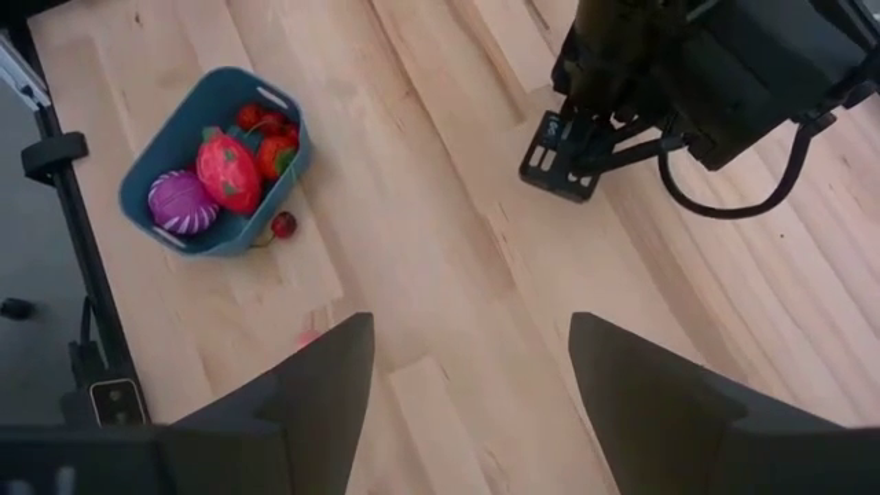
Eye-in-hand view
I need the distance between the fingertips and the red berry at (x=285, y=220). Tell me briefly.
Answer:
Looks like 322mm.
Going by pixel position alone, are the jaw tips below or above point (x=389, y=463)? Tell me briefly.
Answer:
In the 2D image, the jaw tips are above point (x=389, y=463).
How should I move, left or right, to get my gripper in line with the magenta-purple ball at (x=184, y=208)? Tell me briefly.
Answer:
Left.
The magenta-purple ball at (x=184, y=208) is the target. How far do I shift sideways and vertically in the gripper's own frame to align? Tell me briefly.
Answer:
Move 221mm left and 41mm down.
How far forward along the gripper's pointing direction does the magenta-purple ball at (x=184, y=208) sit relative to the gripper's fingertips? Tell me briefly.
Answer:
I'd say 262mm.
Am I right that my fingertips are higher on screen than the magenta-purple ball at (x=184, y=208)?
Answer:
No.
